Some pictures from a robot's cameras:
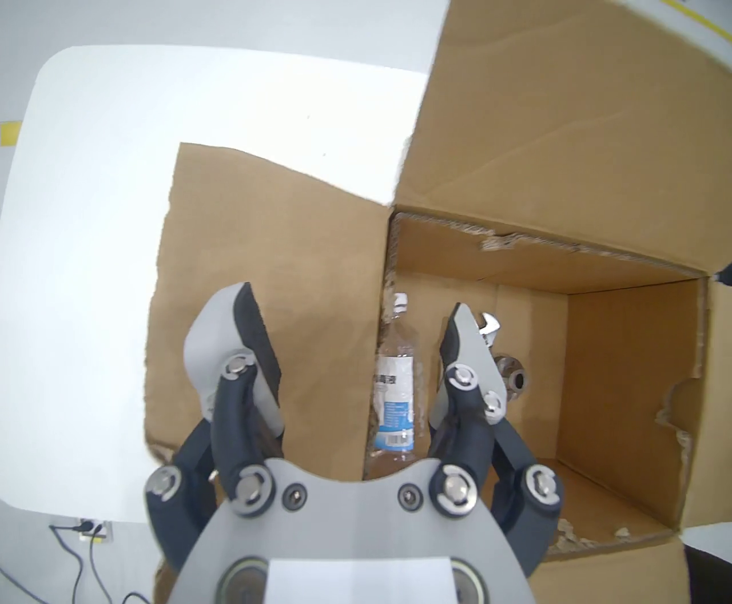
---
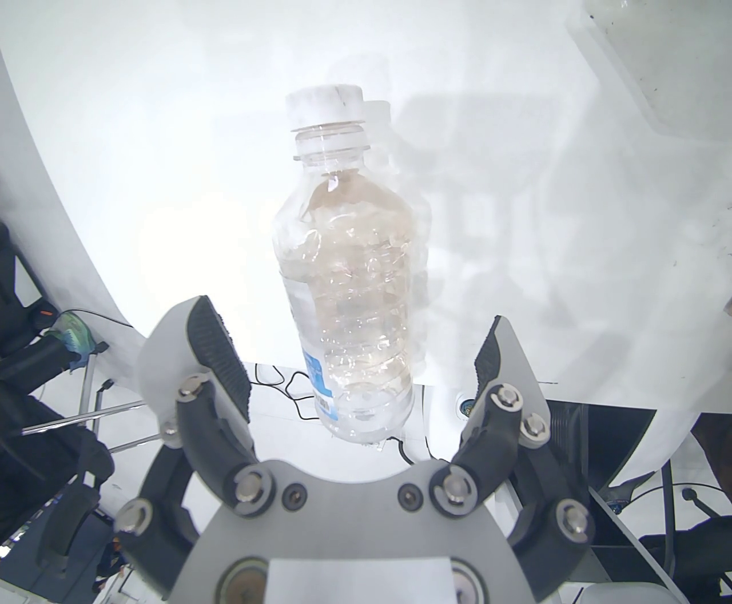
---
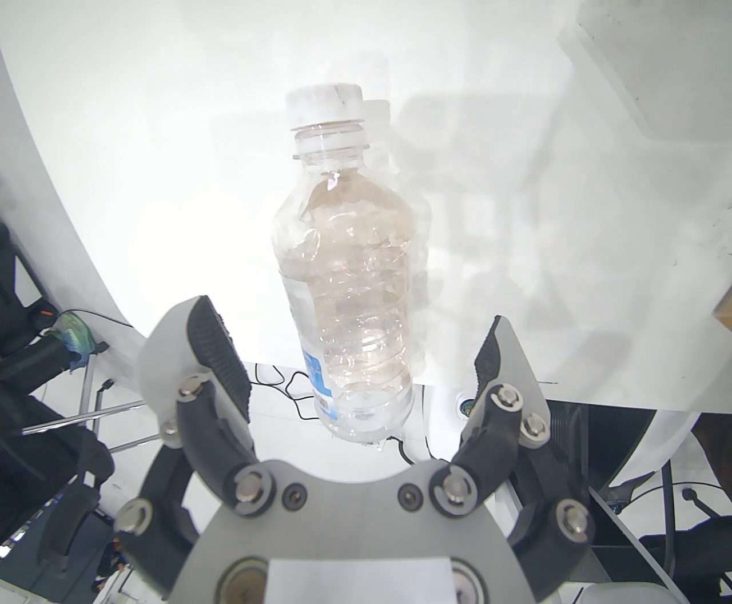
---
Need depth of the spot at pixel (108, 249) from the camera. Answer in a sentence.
I'd say 21.5 cm.

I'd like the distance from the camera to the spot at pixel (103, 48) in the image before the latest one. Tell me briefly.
Maybe 13.3 cm.

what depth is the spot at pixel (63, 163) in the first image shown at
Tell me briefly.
Around 30.2 cm.

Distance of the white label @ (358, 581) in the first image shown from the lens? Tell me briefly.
Somewhere near 4.6 cm.

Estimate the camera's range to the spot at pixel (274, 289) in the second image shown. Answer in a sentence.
The camera is 20.0 cm from the spot at pixel (274, 289) in the second image shown.

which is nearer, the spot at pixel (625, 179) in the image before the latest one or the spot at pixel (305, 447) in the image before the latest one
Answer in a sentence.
I'd say the spot at pixel (625, 179) in the image before the latest one.

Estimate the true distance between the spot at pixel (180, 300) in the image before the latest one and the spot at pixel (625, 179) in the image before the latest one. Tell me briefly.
approx 30.3 cm

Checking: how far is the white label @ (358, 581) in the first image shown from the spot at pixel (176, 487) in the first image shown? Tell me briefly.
roughly 5.5 cm

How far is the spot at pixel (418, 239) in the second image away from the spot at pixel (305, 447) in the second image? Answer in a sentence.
I get 157.1 cm.

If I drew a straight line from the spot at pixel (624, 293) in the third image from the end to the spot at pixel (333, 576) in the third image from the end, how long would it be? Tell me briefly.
40.3 cm

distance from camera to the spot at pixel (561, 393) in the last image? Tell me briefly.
Maybe 19.4 cm.

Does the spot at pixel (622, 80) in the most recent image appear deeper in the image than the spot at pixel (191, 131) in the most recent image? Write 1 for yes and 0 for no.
0

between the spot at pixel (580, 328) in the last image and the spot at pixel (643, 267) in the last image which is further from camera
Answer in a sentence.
The spot at pixel (580, 328) in the last image is the farther one.

